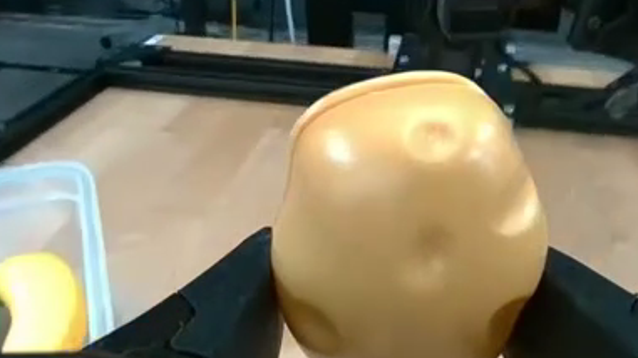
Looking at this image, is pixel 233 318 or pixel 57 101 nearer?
pixel 233 318

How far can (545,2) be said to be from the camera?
24.2 cm

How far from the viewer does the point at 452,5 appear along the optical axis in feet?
0.782

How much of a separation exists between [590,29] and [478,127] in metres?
0.195

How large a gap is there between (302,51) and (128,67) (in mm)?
204

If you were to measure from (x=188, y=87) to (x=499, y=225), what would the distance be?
20.92 inches

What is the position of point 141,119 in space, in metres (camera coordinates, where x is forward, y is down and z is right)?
(0.519, -0.057, -0.168)

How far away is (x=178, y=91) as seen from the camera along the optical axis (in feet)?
1.874

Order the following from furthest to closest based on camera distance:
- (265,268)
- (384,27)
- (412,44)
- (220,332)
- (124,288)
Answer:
(384,27)
(412,44)
(124,288)
(265,268)
(220,332)

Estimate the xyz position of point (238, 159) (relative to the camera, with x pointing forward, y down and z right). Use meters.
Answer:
(0.458, -0.016, -0.067)

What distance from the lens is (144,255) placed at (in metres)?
0.356

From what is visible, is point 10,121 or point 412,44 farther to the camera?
point 412,44

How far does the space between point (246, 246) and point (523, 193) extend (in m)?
0.047

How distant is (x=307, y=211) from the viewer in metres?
0.078

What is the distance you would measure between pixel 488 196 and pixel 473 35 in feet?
0.660

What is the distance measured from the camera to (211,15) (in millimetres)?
2427

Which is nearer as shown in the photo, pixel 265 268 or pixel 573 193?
pixel 265 268

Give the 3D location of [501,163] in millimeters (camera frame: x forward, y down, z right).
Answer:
(73, -2, 25)

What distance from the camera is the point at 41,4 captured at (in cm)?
345.0

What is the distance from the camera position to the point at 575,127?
1.629 feet

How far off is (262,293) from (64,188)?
243mm

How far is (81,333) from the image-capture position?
257 mm

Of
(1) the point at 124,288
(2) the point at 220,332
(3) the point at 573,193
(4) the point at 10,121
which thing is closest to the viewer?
(2) the point at 220,332
